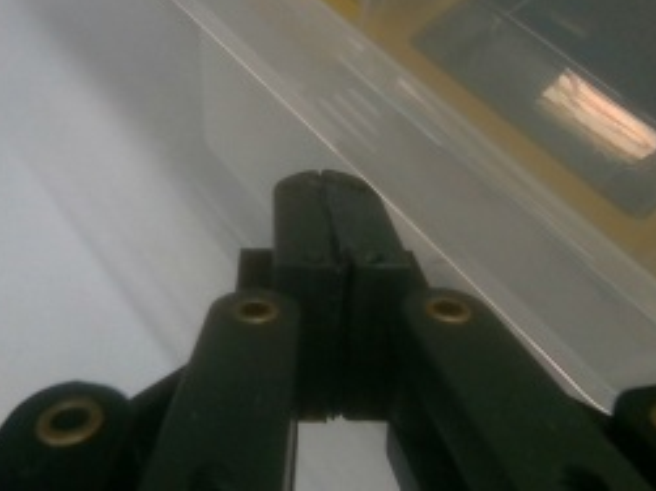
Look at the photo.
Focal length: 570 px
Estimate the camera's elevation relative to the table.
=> 16.8 cm
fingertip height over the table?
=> 7.2 cm
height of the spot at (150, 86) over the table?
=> 0.0 cm
